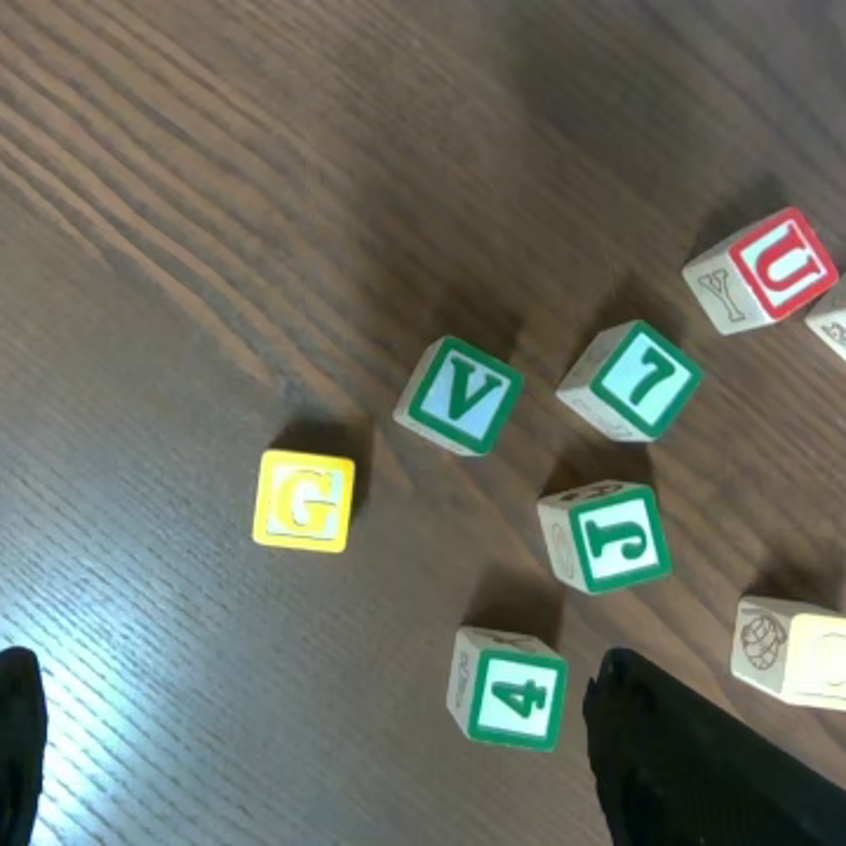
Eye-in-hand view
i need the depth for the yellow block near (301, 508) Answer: 0.245 m
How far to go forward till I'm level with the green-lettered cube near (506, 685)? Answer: 0.114 m
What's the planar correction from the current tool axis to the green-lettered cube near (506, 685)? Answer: right by 0.064 m / down by 0.113 m
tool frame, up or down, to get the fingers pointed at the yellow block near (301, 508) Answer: down
